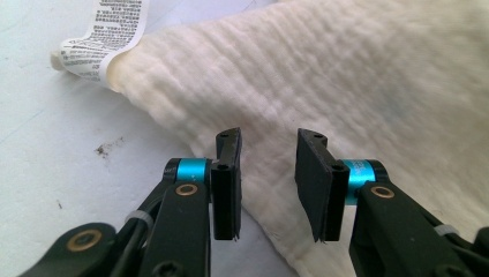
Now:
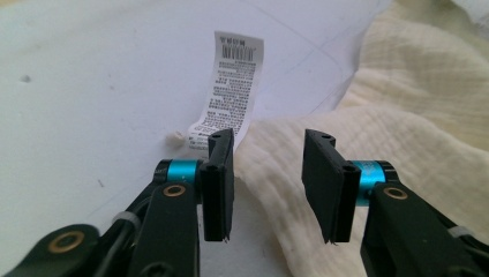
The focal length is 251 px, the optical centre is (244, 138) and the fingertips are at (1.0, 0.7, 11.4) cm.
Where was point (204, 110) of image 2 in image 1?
[90, 24]
